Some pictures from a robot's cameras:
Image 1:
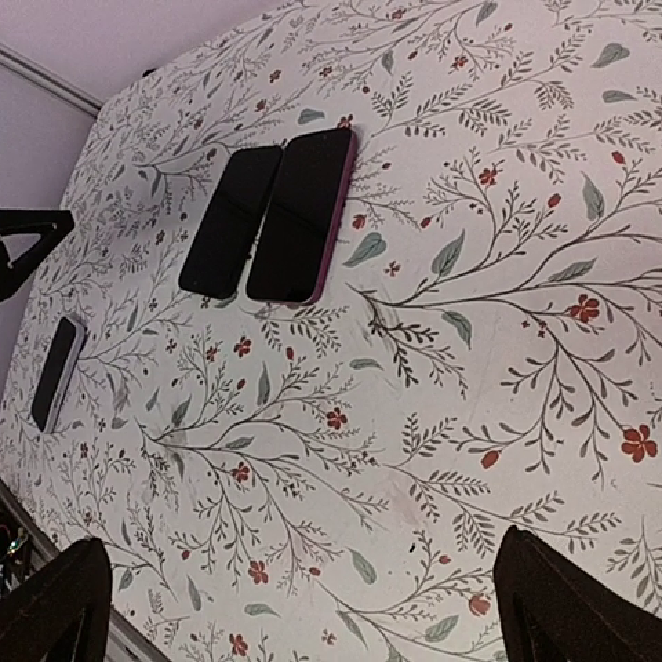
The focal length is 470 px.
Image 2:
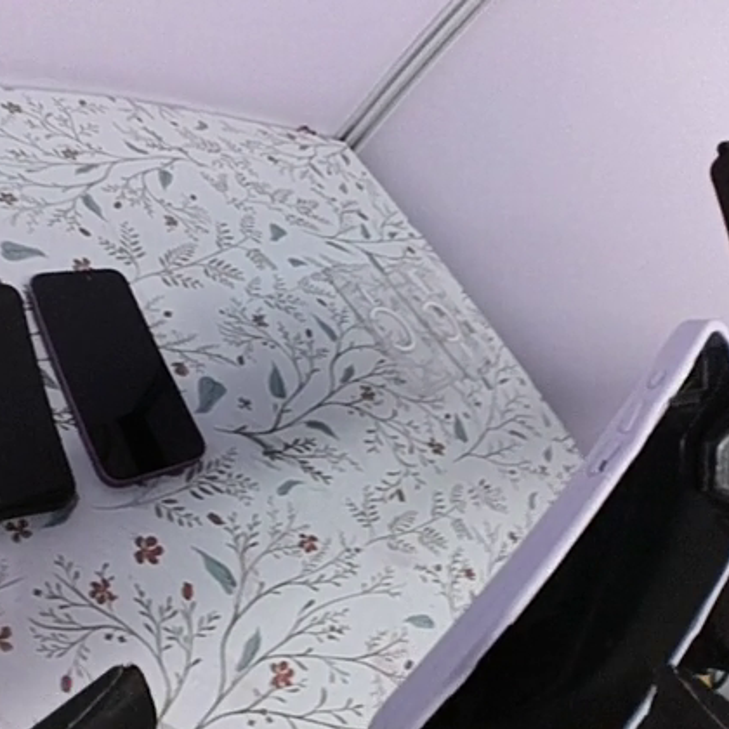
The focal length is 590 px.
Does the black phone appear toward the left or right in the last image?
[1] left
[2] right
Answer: 1
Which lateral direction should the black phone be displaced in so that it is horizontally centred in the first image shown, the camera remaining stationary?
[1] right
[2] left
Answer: 1
